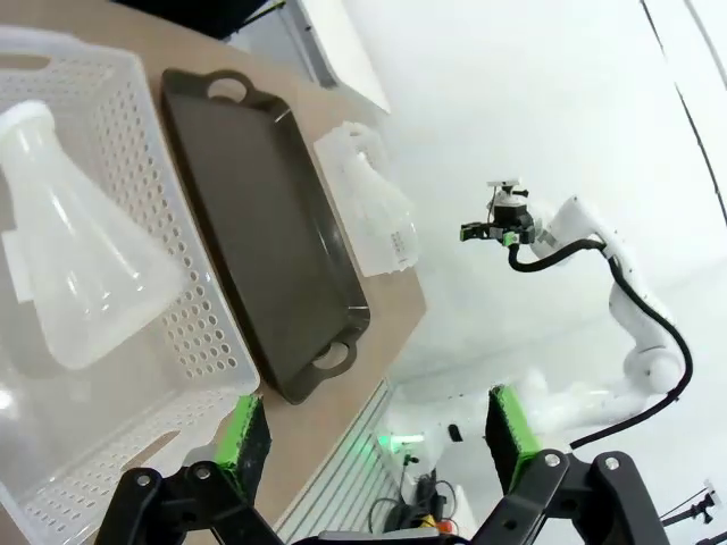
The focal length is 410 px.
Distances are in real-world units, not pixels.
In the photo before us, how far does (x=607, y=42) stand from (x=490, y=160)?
0.750 m

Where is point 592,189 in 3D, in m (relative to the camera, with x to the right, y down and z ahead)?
(0.964, -0.375, 1.519)

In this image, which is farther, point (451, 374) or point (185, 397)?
point (451, 374)

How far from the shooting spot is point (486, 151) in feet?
5.199

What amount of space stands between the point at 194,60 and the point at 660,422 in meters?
1.996

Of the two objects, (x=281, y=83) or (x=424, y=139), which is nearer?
(x=281, y=83)

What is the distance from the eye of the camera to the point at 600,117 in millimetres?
1402

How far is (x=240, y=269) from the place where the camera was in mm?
433

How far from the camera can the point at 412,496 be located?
103.3 cm

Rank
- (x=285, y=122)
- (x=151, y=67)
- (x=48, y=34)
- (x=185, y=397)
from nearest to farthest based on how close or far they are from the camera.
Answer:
(x=48, y=34), (x=185, y=397), (x=151, y=67), (x=285, y=122)

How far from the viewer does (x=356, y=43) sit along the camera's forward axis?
55.28 inches

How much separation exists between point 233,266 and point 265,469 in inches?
8.39

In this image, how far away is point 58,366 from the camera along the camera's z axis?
219 millimetres

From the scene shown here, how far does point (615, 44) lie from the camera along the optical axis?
4.176 feet

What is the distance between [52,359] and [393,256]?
24.28 inches

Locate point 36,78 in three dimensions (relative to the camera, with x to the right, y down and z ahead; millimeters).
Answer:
(-232, -142, 200)

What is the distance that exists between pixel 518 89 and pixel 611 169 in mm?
516

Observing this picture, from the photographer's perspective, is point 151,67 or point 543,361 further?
point 543,361

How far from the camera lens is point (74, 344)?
0.603 feet

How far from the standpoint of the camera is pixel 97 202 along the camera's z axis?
0.717 ft

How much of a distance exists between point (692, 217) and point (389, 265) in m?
1.576

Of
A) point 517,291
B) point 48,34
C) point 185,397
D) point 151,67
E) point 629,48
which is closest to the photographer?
point 48,34

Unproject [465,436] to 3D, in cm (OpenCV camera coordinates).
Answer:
(25.5, 39.7, 95.7)
